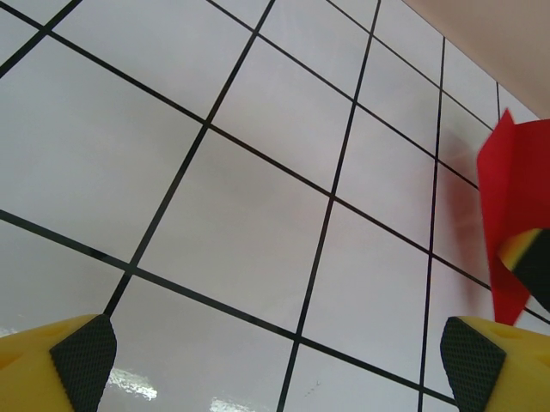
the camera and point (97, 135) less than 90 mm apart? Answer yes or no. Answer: no
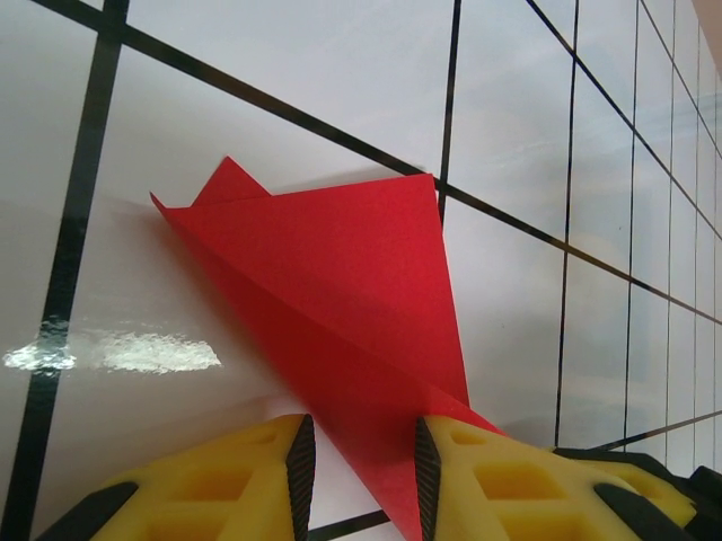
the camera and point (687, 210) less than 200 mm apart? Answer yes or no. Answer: no
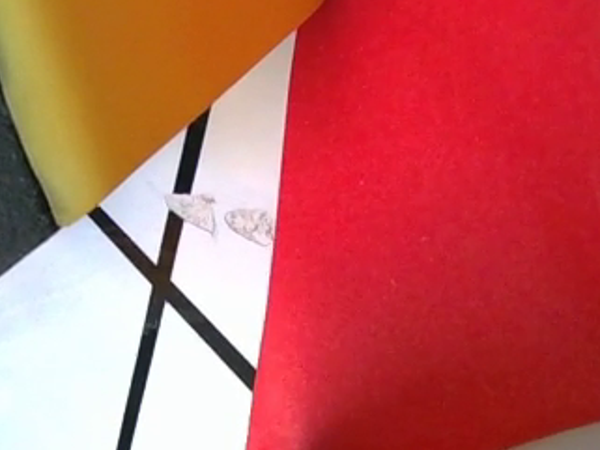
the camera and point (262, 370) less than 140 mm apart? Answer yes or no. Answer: yes
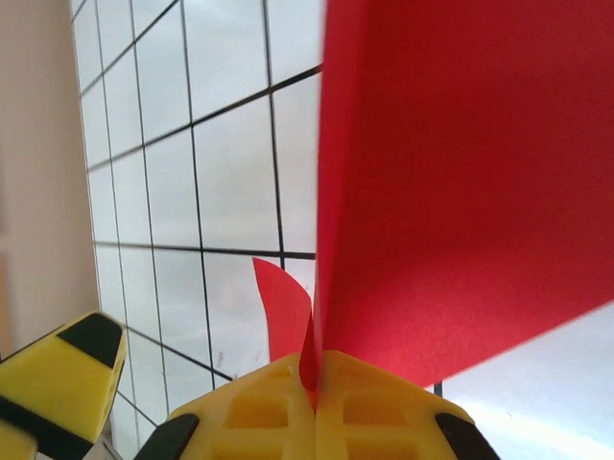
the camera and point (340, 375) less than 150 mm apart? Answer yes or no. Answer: yes
